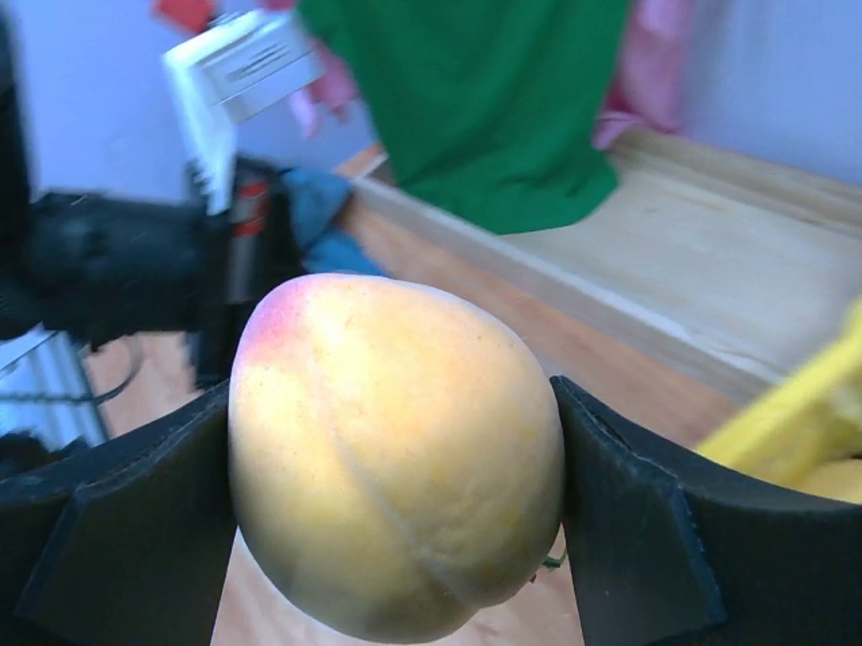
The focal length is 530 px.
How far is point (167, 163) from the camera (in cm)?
69.2
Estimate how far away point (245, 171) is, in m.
0.209
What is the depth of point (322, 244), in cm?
63.9
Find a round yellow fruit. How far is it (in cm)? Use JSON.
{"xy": [396, 434], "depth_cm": 9.1}
